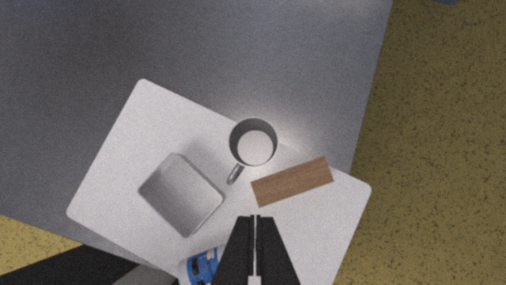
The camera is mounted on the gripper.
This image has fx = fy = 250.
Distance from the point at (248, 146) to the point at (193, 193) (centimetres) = 13
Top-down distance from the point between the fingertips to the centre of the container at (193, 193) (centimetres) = 13
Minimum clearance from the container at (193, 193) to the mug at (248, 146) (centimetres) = 2
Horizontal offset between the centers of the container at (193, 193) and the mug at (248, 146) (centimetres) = 14
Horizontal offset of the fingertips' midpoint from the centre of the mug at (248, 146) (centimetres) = 8
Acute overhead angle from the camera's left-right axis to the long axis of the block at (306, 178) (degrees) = 19
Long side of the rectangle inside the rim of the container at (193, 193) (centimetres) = 11
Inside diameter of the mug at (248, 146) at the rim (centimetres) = 7
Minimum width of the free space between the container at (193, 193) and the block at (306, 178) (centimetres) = 5
